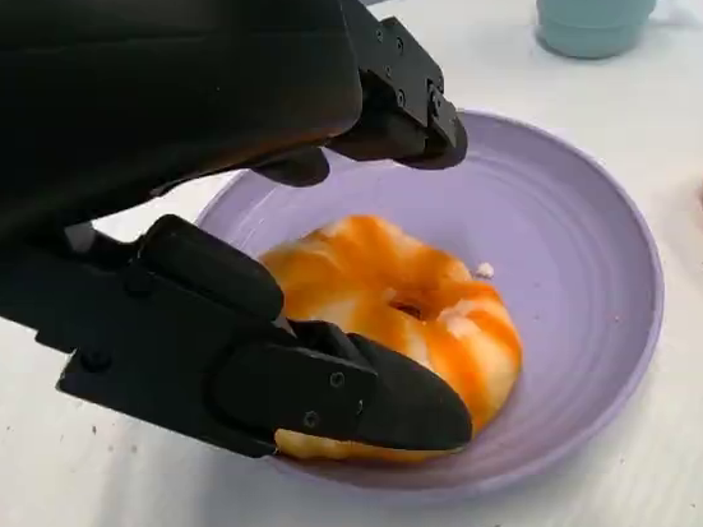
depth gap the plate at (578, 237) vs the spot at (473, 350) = 5.0 cm
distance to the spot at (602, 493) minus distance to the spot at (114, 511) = -2.6 cm
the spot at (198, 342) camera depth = 8.9 cm
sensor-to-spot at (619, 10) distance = 28.5 cm
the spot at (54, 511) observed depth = 19.2 cm
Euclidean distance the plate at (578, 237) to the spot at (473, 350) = 8.7 cm
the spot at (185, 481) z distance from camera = 19.0 cm
